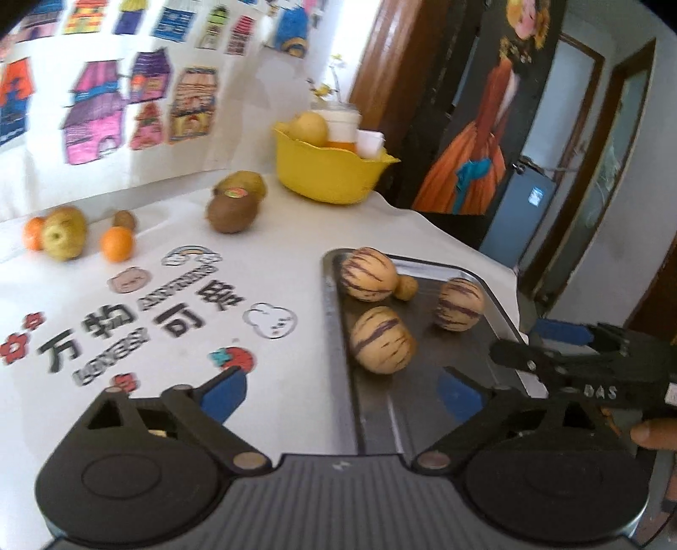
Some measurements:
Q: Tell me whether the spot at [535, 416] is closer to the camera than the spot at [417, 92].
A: yes
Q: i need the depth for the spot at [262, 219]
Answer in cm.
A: 38.6 cm
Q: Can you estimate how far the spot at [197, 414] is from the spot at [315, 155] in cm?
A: 40.1 cm
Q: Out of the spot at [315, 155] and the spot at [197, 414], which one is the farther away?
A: the spot at [315, 155]
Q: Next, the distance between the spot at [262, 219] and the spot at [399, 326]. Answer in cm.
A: 25.2 cm
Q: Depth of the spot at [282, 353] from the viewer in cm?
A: 22.2 cm
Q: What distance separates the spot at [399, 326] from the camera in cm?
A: 21.4 cm
